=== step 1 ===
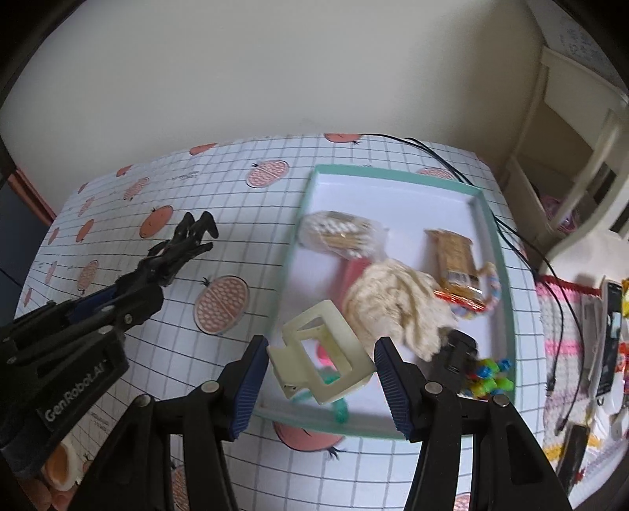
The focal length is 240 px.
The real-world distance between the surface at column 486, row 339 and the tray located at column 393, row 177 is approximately 22.4 centimeters.
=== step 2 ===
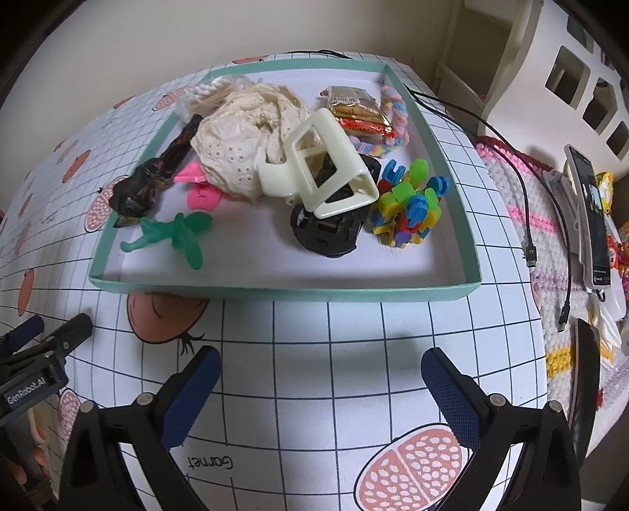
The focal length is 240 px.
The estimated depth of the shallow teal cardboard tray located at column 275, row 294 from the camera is 10.4 centimeters.
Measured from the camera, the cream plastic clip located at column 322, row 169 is 12.4 centimeters away.
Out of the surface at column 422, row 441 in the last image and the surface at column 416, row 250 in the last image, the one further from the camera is the surface at column 416, row 250 in the last image.
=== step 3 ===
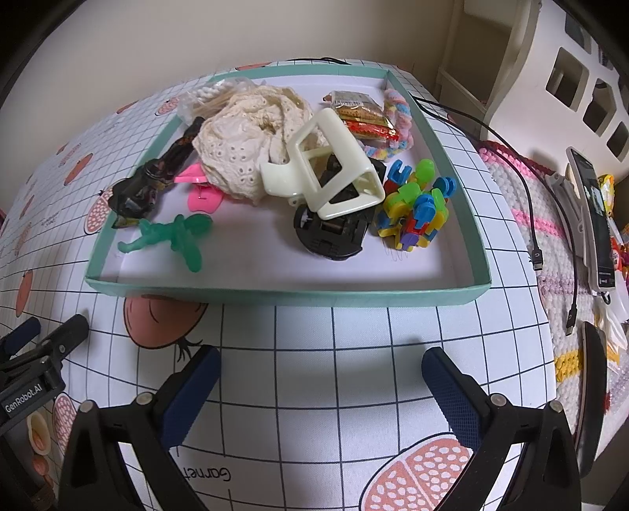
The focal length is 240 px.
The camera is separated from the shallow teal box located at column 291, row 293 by 9.4 centimeters.
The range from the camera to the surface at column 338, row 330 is 11.8 centimeters.
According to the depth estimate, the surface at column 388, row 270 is 12.9 centimeters from the camera.
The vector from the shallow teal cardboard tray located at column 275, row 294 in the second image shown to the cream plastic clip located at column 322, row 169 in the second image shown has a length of 7.3 centimeters.
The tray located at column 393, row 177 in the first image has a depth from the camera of 28.5 centimeters.
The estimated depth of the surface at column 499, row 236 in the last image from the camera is 14.3 centimeters.
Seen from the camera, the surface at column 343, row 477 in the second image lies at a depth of 9.4 centimeters.
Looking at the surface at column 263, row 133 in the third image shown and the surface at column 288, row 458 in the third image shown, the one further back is the surface at column 263, row 133 in the third image shown.
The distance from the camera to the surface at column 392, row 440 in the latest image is 9.5 centimeters.
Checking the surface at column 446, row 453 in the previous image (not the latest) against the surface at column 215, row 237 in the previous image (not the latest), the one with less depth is the surface at column 446, row 453 in the previous image (not the latest).
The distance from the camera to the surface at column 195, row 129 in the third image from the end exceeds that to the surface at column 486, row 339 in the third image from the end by 22.6 centimeters.
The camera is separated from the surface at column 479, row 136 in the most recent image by 19.9 centimeters.
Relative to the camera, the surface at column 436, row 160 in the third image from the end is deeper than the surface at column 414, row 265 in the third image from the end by 9.1 centimeters.
